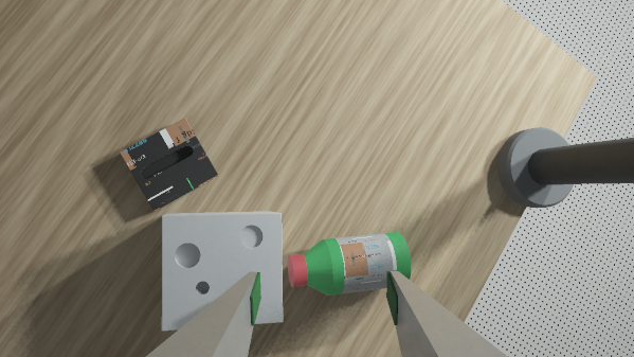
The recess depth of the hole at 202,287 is 1.5 centimeters.
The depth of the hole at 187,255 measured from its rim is 1.0 centimeters.
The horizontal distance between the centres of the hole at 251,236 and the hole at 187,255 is 5.4 centimeters.
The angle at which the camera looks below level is 76 deg.
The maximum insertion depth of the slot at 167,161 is 0.9 centimeters.
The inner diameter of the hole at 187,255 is 2.1 centimeters.
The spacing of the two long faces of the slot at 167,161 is 1.1 centimeters.
